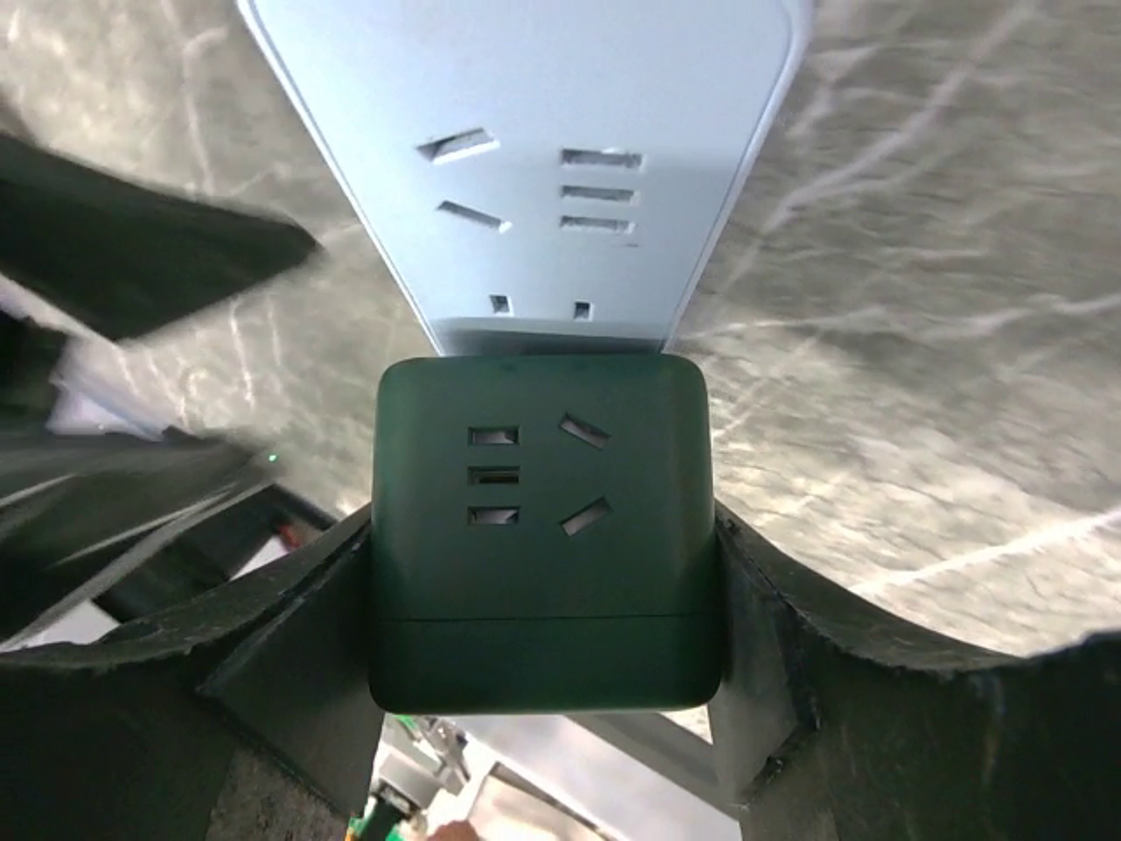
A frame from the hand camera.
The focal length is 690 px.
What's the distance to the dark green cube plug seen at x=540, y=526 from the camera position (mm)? 107 millimetres.
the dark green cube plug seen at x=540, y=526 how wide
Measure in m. 0.055 metres.
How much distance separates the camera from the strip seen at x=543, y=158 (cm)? 6.7 centimetres.
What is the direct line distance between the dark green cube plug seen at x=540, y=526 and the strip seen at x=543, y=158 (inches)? 2.3 inches.
